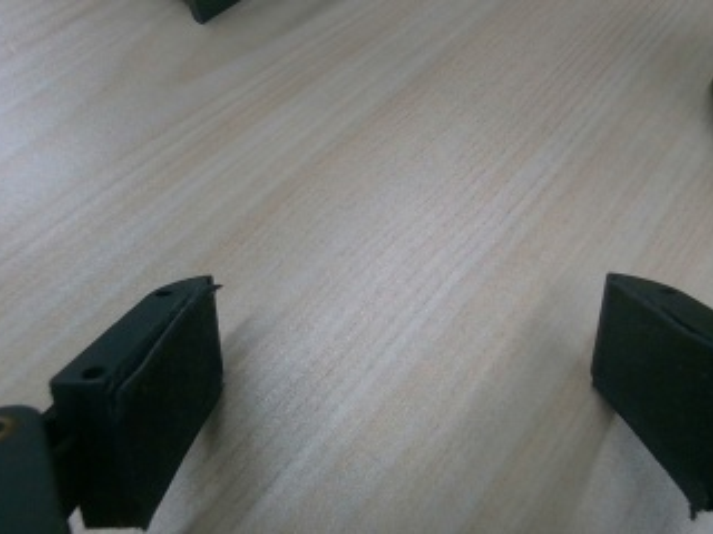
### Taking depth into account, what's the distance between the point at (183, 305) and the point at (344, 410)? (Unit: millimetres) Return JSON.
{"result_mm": 42}

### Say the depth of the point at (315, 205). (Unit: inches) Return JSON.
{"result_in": 5.0}

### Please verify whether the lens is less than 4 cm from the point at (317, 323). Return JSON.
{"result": false}

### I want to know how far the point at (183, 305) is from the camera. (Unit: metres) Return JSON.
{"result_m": 0.079}

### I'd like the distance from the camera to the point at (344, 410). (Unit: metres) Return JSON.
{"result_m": 0.102}

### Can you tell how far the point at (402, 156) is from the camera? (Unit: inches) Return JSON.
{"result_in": 5.3}

